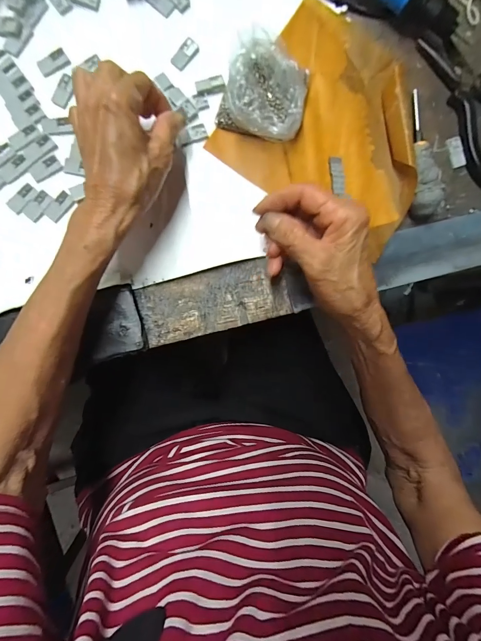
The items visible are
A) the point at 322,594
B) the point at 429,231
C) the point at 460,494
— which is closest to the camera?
the point at 322,594

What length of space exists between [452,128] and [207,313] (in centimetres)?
31.4

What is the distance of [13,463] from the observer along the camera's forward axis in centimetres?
20.8

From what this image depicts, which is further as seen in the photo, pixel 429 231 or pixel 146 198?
pixel 429 231

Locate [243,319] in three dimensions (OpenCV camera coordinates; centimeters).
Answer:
(0.3, -0.1, 29.4)

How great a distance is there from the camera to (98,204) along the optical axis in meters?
0.21

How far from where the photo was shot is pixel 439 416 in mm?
893

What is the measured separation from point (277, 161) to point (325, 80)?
93mm

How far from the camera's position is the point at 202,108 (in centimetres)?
28.8

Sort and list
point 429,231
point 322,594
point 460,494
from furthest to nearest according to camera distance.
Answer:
point 429,231 → point 460,494 → point 322,594

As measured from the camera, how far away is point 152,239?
0.922ft

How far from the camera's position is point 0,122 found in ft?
0.88

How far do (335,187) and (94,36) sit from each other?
0.849ft

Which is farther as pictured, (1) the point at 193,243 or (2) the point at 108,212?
(1) the point at 193,243

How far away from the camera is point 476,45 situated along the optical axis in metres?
0.32

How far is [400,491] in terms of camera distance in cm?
30.8

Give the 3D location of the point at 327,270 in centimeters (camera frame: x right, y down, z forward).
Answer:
(6.1, -3.5, 21.4)

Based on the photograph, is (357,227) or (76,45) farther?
(76,45)

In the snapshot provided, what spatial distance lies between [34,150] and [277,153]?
0.22 meters

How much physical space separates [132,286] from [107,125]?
12.5cm

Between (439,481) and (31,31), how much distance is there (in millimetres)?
541

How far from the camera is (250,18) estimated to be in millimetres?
301

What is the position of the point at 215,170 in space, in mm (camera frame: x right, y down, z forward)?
(-23, -141, 289)
